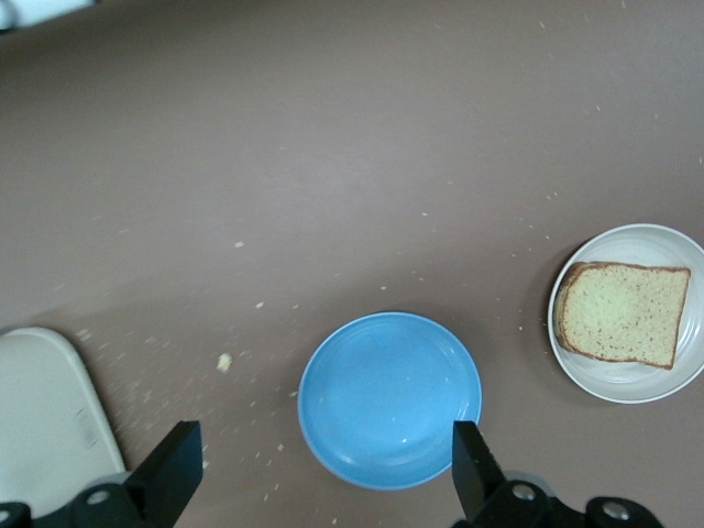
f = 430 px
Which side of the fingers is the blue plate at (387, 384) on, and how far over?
4.6 cm right
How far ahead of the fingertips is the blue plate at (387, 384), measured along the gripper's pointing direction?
About 30.5 cm
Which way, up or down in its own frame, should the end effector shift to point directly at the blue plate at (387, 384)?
Down
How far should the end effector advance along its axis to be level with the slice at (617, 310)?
About 29.7 cm
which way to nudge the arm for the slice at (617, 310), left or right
Right
